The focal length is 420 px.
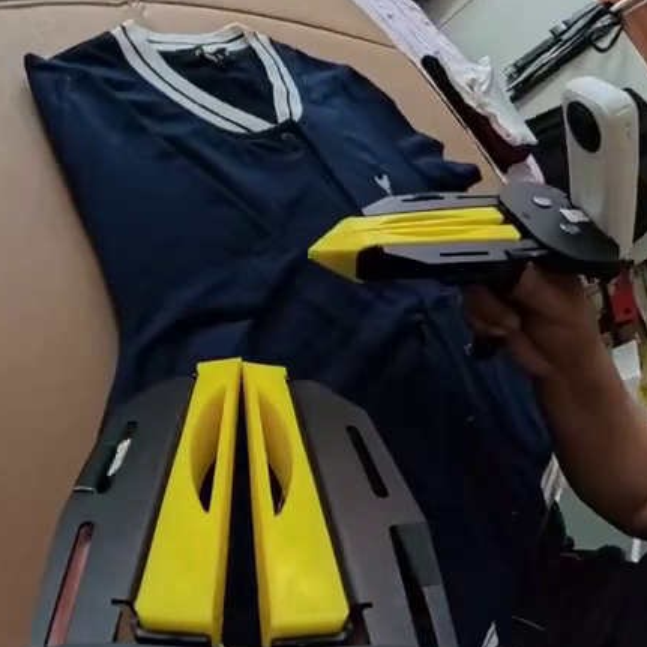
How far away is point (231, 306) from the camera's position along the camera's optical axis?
34.1 cm

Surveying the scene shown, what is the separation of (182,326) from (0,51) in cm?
36.2

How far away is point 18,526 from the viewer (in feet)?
0.621

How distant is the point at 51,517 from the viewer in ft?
0.674

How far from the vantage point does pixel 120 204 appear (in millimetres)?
314

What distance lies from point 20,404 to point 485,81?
1655 mm

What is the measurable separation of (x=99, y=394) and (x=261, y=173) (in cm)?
29.6

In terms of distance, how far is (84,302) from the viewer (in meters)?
0.277

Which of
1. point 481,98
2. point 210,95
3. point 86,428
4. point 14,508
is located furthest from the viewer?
point 481,98

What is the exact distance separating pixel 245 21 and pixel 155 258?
56.7 cm

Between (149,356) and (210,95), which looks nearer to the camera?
(149,356)

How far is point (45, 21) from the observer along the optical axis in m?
0.353

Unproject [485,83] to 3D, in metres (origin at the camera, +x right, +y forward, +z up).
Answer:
(0.602, 1.345, 0.841)

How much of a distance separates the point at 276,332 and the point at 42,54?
0.390 meters

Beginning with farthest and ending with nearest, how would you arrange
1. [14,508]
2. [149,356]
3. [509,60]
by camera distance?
1. [509,60]
2. [149,356]
3. [14,508]

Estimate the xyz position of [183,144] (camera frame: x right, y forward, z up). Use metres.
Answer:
(-0.133, 0.391, 0.183)

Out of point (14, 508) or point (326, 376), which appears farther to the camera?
point (326, 376)

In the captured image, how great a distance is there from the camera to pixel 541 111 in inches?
96.61

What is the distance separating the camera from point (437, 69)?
1.232 metres

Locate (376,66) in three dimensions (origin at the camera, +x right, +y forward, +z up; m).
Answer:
(0.146, 0.910, 0.599)

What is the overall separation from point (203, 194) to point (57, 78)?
18.3 cm

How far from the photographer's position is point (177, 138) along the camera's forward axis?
38.9 centimetres

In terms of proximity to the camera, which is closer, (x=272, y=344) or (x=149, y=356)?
(x=149, y=356)
